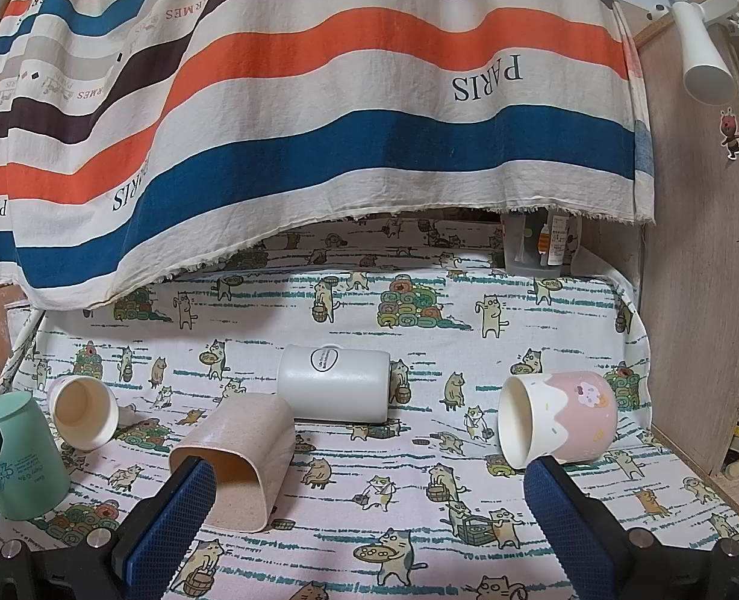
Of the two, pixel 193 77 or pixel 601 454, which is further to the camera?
pixel 193 77

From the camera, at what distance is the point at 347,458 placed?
30.7cm

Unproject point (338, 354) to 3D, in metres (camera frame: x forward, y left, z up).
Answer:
(0.369, 0.031, -0.054)

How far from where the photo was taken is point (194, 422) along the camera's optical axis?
0.367 meters

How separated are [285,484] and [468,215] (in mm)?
475

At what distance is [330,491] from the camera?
0.258 meters

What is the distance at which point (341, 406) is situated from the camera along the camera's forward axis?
1.158 feet

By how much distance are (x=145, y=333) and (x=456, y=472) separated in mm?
445

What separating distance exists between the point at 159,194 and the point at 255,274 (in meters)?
0.161

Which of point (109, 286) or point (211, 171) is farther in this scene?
point (109, 286)

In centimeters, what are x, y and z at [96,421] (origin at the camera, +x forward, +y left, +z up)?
(31.1, 30.5, -12.2)

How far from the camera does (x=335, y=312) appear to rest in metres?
0.440

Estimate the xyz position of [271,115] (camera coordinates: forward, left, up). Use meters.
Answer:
(0.367, 0.107, 0.209)

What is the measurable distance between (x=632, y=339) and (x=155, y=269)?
1.875 ft

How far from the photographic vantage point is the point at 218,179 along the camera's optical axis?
33.5 centimetres

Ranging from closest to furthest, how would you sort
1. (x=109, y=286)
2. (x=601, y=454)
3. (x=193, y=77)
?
(x=601, y=454)
(x=193, y=77)
(x=109, y=286)

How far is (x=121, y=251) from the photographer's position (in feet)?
1.240

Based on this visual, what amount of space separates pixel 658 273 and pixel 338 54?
44.3 cm

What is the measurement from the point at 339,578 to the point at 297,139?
410 millimetres

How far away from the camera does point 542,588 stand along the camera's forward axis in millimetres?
149

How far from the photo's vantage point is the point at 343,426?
1.216 feet

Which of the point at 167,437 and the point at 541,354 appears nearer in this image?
the point at 167,437

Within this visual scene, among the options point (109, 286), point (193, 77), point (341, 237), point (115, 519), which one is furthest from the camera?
point (341, 237)
